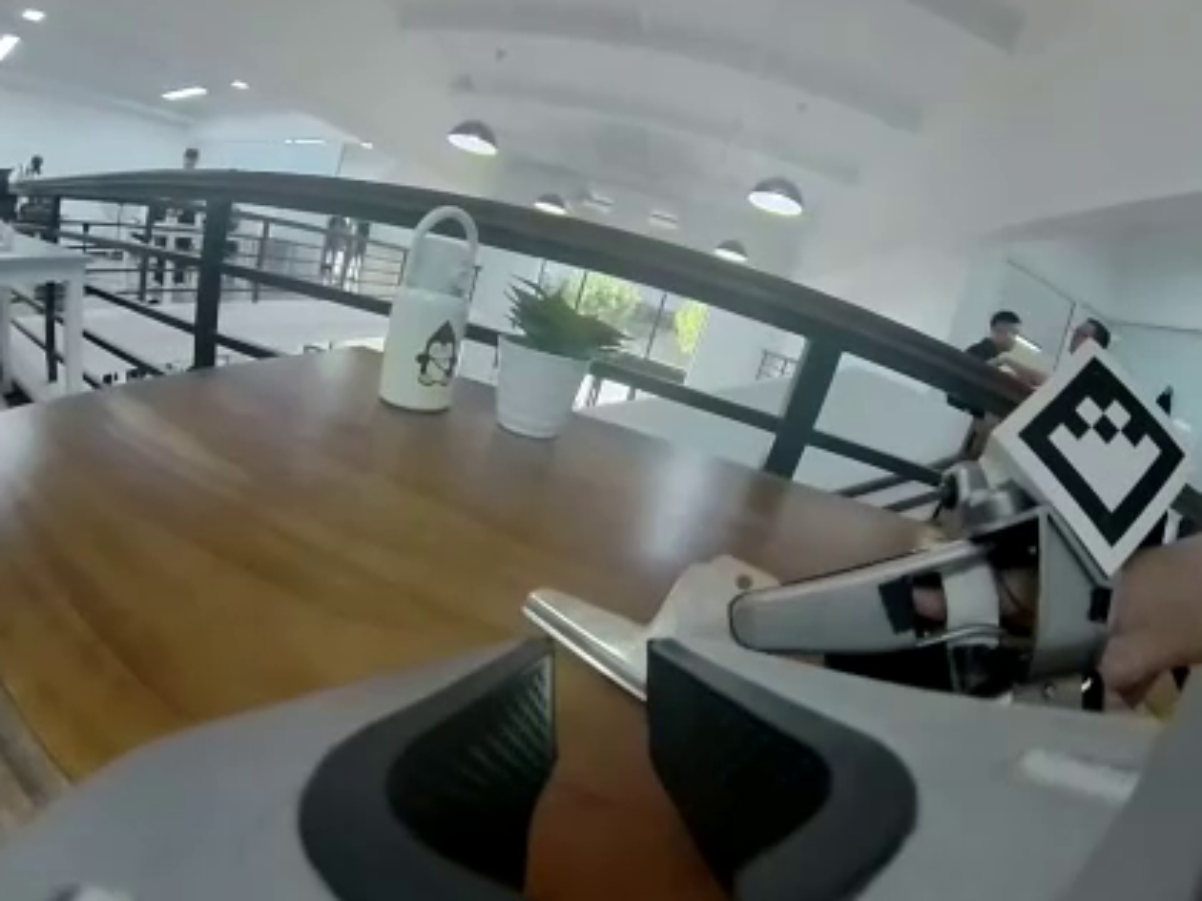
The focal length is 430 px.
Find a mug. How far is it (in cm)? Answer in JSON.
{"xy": [430, 310], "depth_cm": 40.9}
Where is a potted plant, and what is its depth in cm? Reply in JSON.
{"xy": [550, 353], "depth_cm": 43.1}
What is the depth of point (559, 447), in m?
0.462
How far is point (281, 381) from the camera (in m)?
0.407
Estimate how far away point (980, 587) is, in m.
0.121
